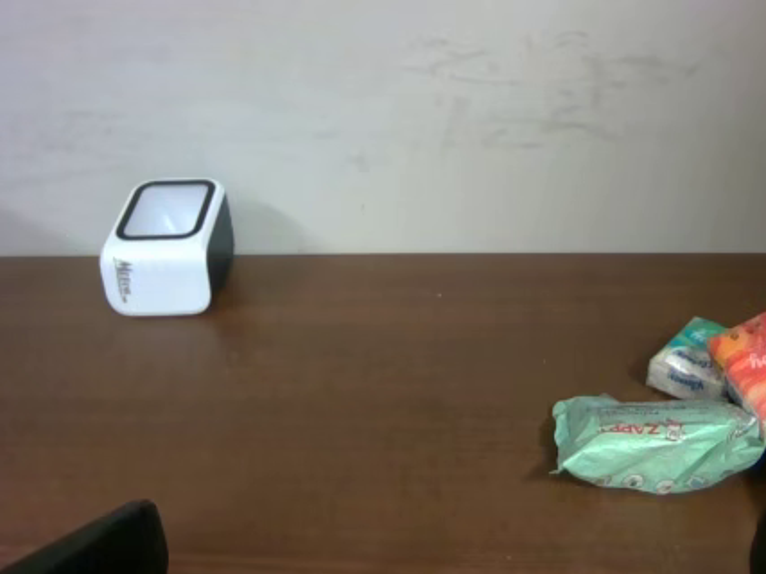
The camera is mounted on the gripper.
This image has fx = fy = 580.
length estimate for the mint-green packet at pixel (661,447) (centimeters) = 11.1
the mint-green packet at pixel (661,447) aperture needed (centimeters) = 5.0
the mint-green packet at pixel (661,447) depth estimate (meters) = 0.314
